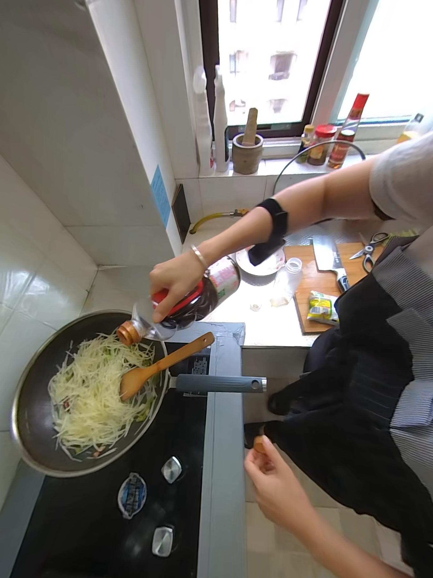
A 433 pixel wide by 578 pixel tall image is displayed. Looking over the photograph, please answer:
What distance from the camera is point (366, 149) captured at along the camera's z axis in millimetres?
741

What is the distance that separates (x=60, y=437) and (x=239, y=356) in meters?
0.461

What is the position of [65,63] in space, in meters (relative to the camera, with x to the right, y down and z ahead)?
(-0.255, -0.380, 0.348)

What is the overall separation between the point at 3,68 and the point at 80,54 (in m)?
0.157

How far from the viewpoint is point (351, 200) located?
306mm

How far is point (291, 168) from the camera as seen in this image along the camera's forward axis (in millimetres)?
714

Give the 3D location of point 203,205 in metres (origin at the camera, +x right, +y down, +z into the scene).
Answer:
(-0.054, -0.347, 0.854)

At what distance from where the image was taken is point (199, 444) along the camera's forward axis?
517mm

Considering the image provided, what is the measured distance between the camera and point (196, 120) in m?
0.621

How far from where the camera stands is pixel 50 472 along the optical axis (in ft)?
1.237

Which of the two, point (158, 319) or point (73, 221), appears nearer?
point (158, 319)

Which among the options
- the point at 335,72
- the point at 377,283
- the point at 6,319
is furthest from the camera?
the point at 335,72

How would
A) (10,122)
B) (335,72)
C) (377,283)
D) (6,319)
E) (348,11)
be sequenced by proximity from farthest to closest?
(335,72), (348,11), (6,319), (10,122), (377,283)

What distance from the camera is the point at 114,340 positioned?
1.869 feet

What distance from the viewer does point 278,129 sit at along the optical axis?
75.3 centimetres

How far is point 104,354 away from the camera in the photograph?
1.813 feet

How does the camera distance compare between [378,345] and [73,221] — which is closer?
[378,345]

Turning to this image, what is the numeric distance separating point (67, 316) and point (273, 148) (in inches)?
37.44

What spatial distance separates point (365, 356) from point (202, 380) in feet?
0.969

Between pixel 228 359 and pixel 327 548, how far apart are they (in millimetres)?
383

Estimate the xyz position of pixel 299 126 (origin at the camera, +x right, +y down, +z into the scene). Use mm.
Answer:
(294, -576, 732)

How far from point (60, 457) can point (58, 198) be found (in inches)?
24.24
